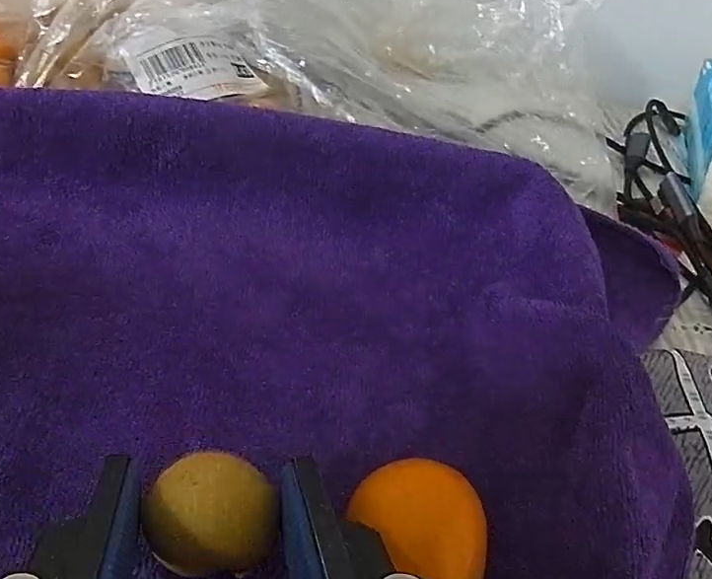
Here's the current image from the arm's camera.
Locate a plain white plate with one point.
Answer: not in this picture
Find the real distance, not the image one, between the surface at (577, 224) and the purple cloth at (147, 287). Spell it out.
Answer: thirteen centimetres
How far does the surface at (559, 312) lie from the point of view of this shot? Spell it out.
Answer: fifteen centimetres
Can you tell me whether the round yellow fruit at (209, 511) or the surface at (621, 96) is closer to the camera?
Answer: the round yellow fruit at (209, 511)
